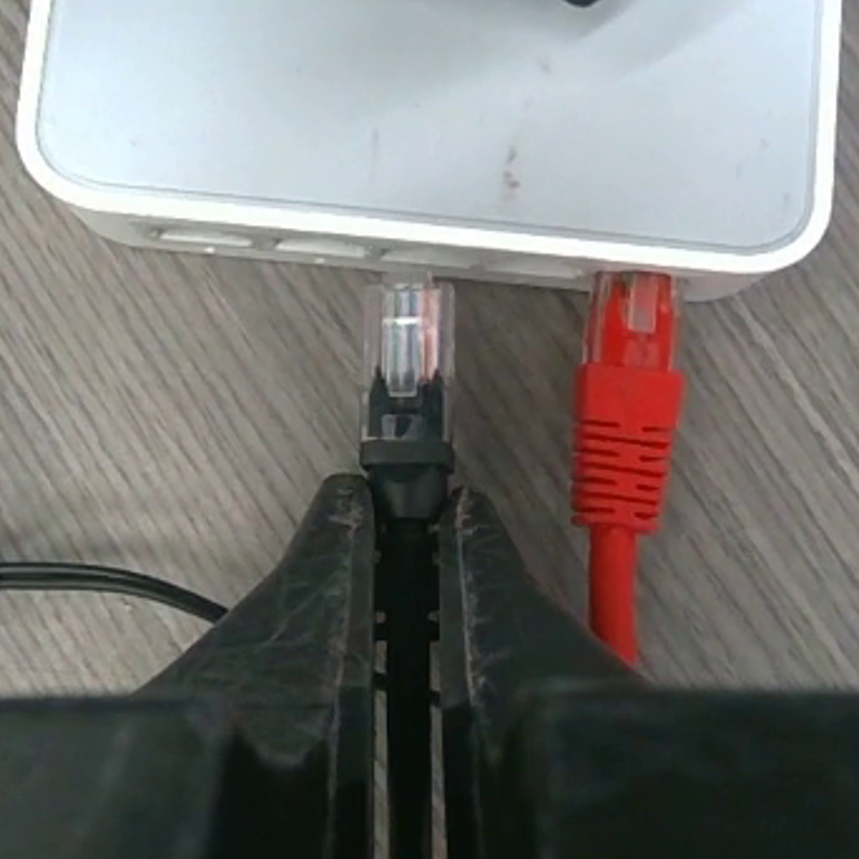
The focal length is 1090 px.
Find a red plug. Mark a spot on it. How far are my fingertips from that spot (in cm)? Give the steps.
Where the fingertips would meet: pixel (414, 515), depth ≈ 14.9 cm
Red plug: pixel (631, 388), depth ≈ 13.9 cm
Ahead = object depth - fingertip depth = 13.9 - 14.9 = -1.0 cm
Right of the fingertips ≈ 2.8 cm
Down from the fingertips ≈ -1.7 cm
Distance = sqrt(ahead^2 + right^2 + down^2) = sqrt((-1.0)^2 + 2.8^2 + (-1.7)^2) = 3.4 cm
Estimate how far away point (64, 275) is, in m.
0.155
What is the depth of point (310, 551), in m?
0.115
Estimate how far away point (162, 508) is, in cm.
15.3
